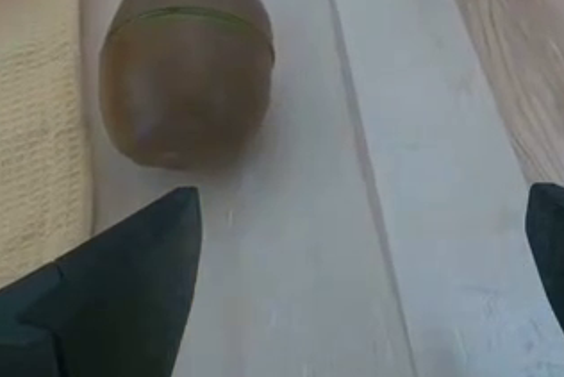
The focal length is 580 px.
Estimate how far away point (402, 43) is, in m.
0.206
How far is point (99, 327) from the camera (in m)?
0.067
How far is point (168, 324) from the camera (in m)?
0.089
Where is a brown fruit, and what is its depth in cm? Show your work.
Pixel: (188, 47)
Opposite edges: (100, 63), (272, 63)
Apparent span = 272 − 100 = 172 px
True span ≈ 4.8 cm
Depth = focal length × true span ÷ apparent span = 580 × 4.8 ÷ 172 = 16.2 cm
